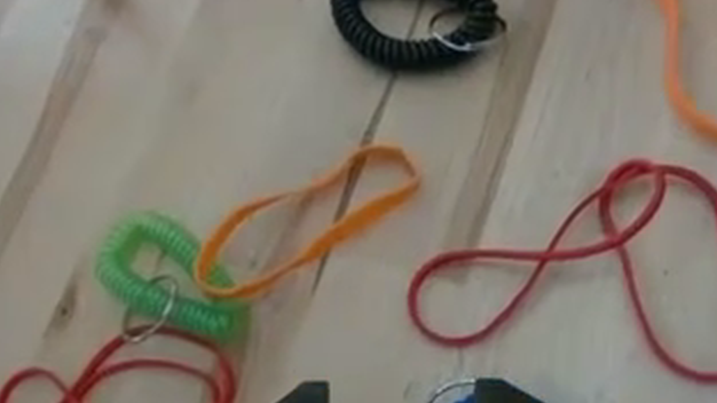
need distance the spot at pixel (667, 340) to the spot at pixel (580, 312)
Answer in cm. 2.3 cm
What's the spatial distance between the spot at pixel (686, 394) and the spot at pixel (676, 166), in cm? 6.6 cm
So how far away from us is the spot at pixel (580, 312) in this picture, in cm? 20.4 cm
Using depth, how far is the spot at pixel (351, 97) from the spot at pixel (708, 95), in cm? 10.9 cm
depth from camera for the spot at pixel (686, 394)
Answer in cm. 18.8 cm
